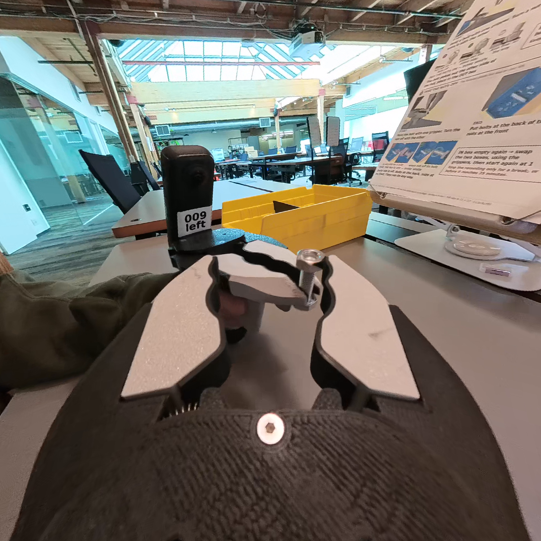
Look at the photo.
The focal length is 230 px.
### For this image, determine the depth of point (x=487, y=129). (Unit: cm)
29.3 centimetres

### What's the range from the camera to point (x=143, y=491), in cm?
4.1 centimetres

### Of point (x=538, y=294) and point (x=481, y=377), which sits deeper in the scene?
Point (x=538, y=294)

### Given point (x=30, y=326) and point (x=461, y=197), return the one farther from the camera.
Point (x=461, y=197)

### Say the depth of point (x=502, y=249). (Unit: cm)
38.8 centimetres

